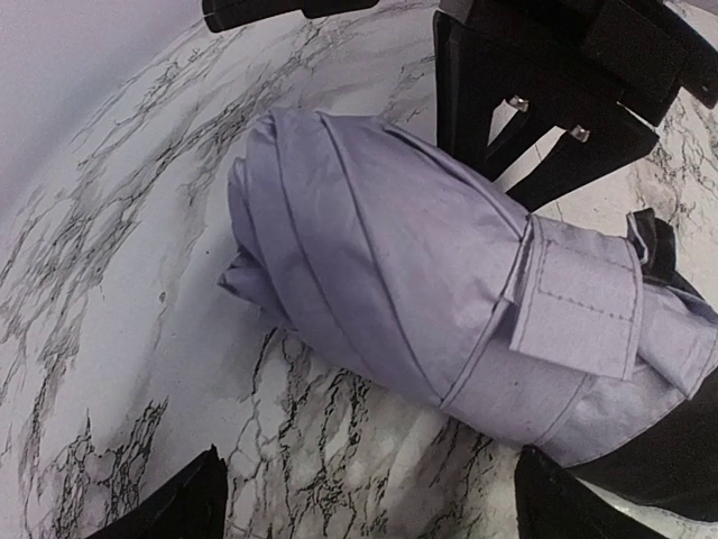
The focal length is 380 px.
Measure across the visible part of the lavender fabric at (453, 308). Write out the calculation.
Physical size ≈ 5.8 cm
Endpoints: (410, 398), (507, 198)
Size in the image = sqrt((507 - 410)^2 + (398 - 198)^2) = 222 px
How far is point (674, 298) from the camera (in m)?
0.076
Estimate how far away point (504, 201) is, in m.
0.090
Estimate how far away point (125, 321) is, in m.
0.176
